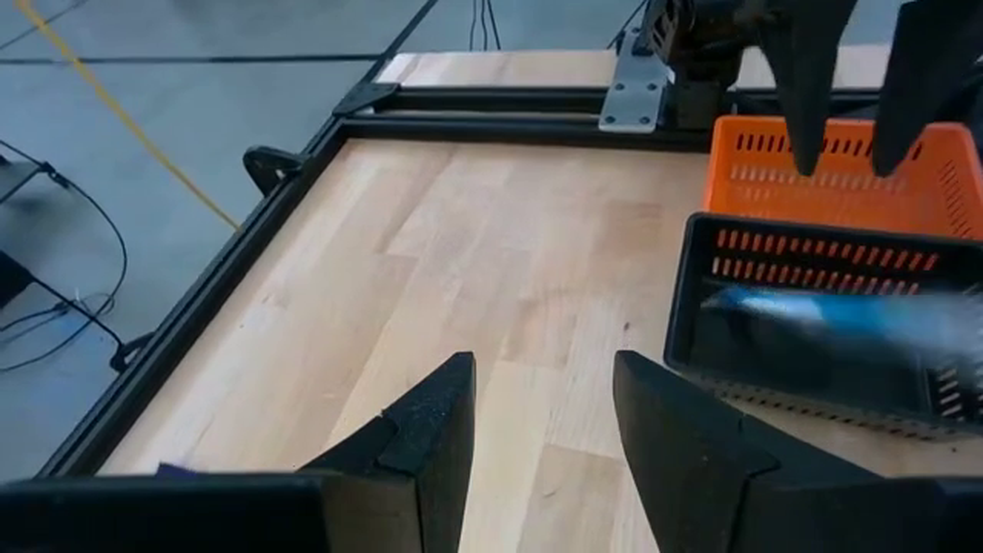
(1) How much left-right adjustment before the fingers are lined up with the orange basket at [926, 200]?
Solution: right: 0.278 m
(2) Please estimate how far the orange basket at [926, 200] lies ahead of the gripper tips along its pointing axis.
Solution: 0.233 m
